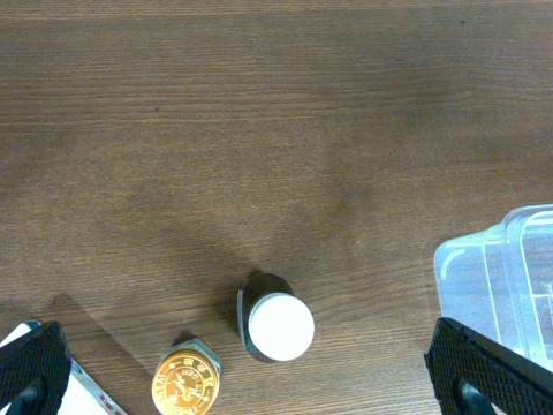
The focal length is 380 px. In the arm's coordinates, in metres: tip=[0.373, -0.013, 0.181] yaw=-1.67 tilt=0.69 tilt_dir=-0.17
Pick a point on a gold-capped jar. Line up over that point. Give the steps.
Gold-capped jar: pixel (186, 382)
Going straight down, the gripper lands at: (234, 312)
Gap right in the picture ~ -0.028 m
Gap up in the picture ~ -0.038 m
Picture right, in the arm's axes = (cos(yaw), sin(yaw)) = (cos(-1.67), sin(-1.67)) = (-0.099, -0.995)
Picture up, in the arm's axes = (-sin(yaw), cos(yaw)) = (0.995, -0.099)
Move = gap right * picture right + gap up * picture up = -0.028 * (-0.099, -0.995) + (-0.038) * (0.995, -0.099) = (-0.035, 0.032) m
New position = tip + move = (0.373, -0.013) + (-0.035, 0.032) = (0.338, 0.019) m
Length of the move = sqrt((-0.035)**2 + 0.032**2) = 0.047 m
Lined up to begin with (within 0.02 m)? 0.047 >= 0.02, so no
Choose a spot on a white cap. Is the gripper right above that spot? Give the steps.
White cap: pixel (280, 317)
Going straight down, the gripper lands at: (234, 312)
Gap right in the picture ~ 0.020 m
Gap up in the picture ~ 0.002 m
Picture right, in the arm's axes = (cos(yaw), sin(yaw)) = (cos(-1.67), sin(-1.67)) = (-0.099, -0.995)
Picture up, in the arm's axes = (-sin(yaw), cos(yaw)) = (0.995, -0.099)
Move = gap right * picture right + gap up * picture up = 0.020 * (-0.099, -0.995) + 0.002 * (0.995, -0.099) = (0.000, -0.020) m
New position = tip + move = (0.373, -0.013) + (0.000, -0.020) = (0.373, -0.033) m
Length of the move = sqrt(0.000**2 + (-0.020)**2) = 0.02000 m
Lined up (within 0.02 m)? 0.02000 >= 0.02, so no
